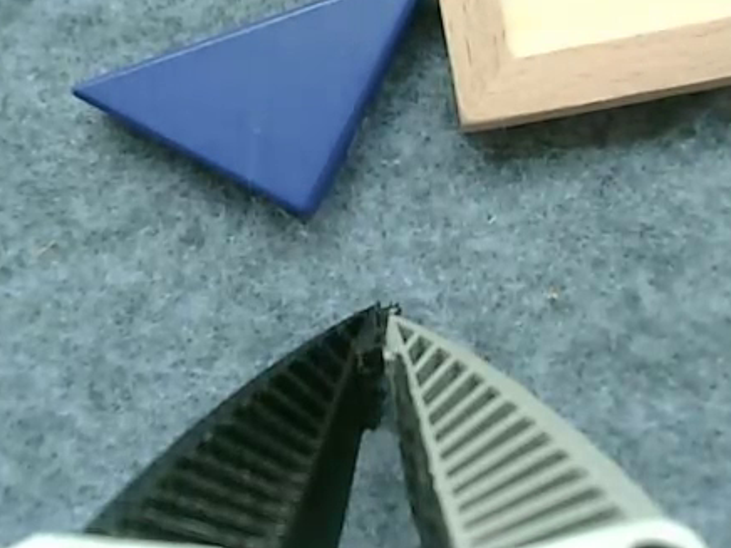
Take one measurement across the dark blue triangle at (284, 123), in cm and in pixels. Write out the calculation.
Real span ~ 3.3 cm
Edge pixels: (251, 28), (314, 208)
Apparent span = sqrt((314 - 251)**2 + (208 - 28)**2) = 191 px
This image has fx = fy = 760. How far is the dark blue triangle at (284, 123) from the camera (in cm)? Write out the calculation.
Depth = focal length * real span / apparent span = 760 * 3.3 / 191 = 13.1 cm
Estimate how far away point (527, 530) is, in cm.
8.1
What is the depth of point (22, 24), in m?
0.14
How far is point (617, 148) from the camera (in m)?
0.13
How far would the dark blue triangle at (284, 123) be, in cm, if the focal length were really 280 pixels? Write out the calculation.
Depth = focal length * real span / apparent span = 280 * 3.3 / 191 = 4.8 cm
